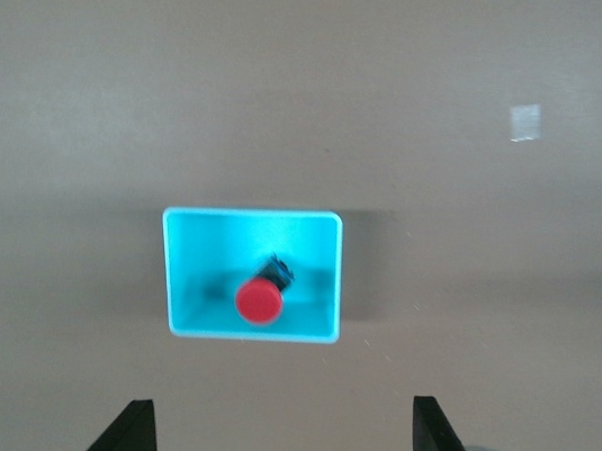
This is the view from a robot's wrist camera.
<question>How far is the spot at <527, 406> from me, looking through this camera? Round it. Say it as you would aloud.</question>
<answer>Forty-two centimetres.</answer>
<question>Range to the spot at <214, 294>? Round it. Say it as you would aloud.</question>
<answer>Forty-three centimetres.</answer>
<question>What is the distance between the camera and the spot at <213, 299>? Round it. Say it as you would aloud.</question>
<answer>Forty-three centimetres.</answer>
